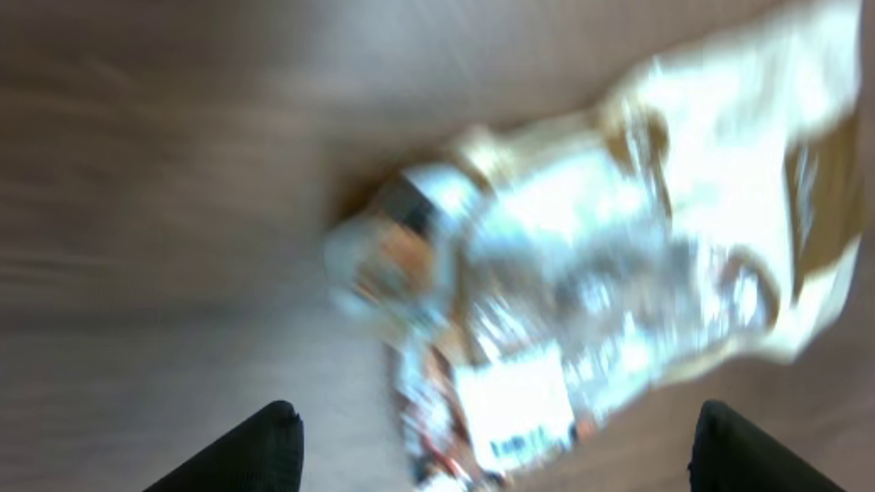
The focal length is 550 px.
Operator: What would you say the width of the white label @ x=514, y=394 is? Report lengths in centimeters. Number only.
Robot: 3.9
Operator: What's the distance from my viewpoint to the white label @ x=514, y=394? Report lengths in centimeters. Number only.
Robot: 19.6
